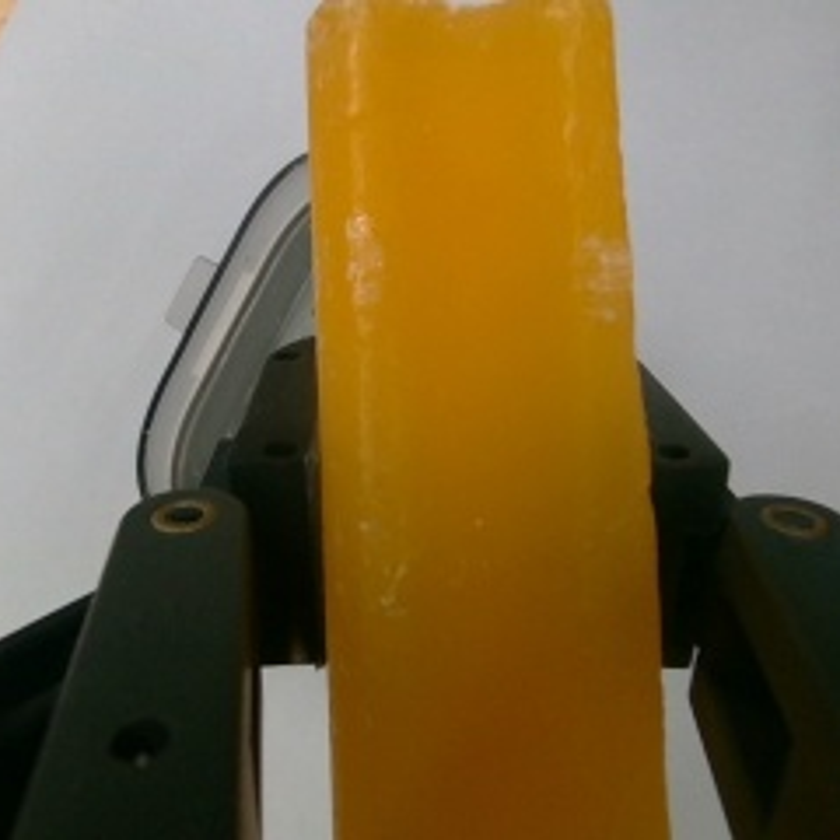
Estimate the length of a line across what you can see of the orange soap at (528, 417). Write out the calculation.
Real size: about 3.3 cm
Edge pixels: (321, 427), (643, 412)
Size in the image = sqrt((643 - 321)^2 + (427 - 412)^2) = 322 px
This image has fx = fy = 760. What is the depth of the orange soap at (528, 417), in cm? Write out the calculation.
Depth = focal length * real size / size in the image = 760 * 3.3 / 322 = 7.8 cm
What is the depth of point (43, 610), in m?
0.257
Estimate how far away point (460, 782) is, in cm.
7.3
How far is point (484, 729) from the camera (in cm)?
7.3
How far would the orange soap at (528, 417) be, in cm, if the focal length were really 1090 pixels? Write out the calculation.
Depth = focal length * real size / size in the image = 1090 * 3.3 / 322 = 11.2 cm
